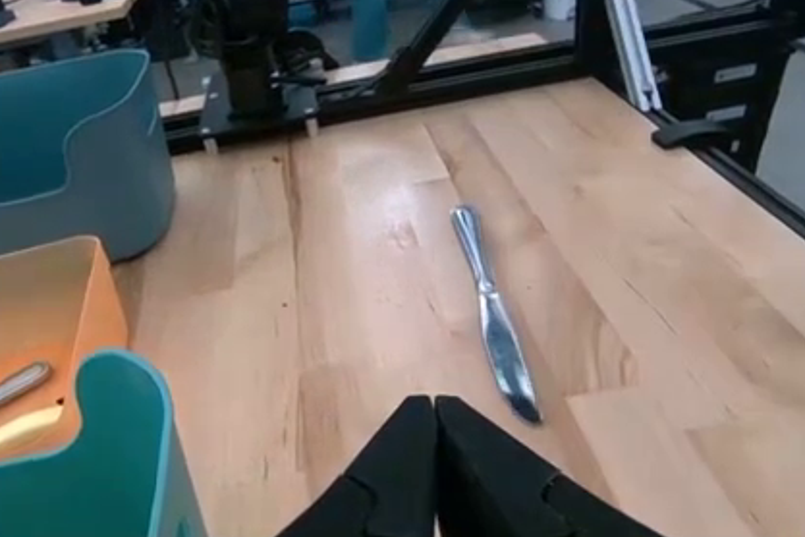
### Side of the silver table knife located at (x=491, y=319) with respect to the end effector: left or right? Tell me briefly.
Right, as far as I can tell.

### If the gripper moves 110 mm in the direction it points, is it still short of the silver table knife located at (x=491, y=319), or not?
yep

